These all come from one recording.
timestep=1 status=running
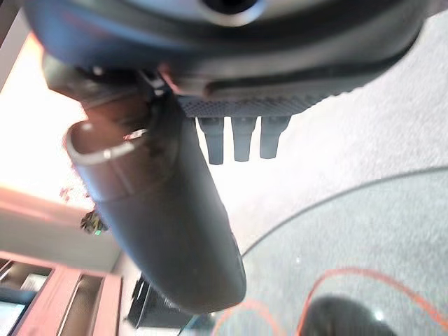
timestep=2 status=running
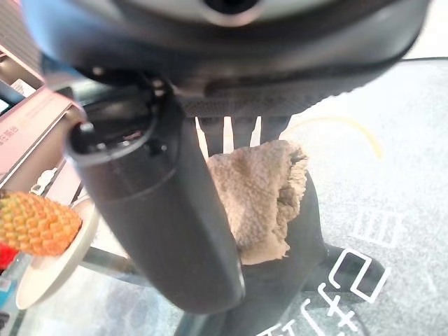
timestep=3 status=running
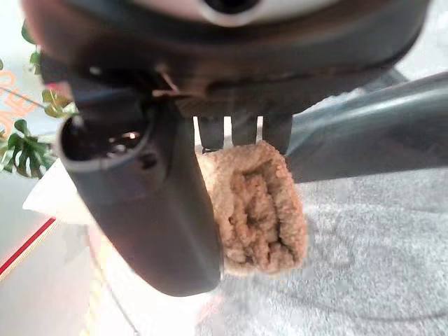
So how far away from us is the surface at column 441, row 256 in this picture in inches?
approximately 4.6 inches

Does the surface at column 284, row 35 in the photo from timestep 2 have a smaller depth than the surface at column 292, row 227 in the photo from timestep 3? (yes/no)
yes

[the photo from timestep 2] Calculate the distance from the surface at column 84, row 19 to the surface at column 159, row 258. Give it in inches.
approximately 2.5 inches

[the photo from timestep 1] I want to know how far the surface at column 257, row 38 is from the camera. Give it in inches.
approximately 1.7 inches

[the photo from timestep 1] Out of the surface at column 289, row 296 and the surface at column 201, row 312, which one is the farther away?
the surface at column 289, row 296

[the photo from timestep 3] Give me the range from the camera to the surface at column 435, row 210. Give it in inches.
approximately 5.1 inches

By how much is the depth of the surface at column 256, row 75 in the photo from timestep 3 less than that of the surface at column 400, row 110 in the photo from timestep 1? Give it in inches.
19.2 inches

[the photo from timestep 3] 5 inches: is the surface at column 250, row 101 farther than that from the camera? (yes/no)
no

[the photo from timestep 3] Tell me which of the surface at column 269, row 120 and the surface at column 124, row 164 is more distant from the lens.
the surface at column 269, row 120

